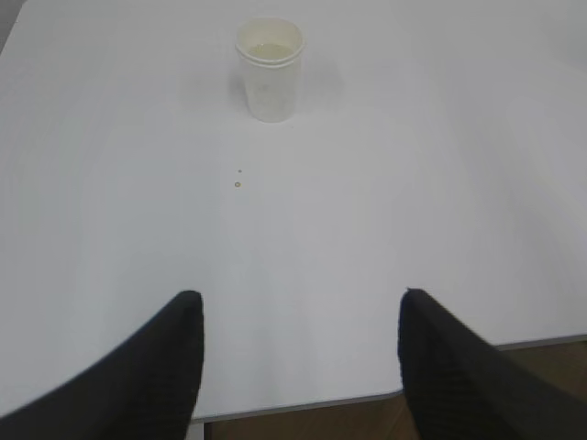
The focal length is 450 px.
[INFO] estimated depth of point <204, 120>: 50.0 cm
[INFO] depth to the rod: Not in the image
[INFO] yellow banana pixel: Not in this picture
[INFO] depth to point <129, 416>: 7.2 cm
[INFO] paper cup pixel: <270, 70>
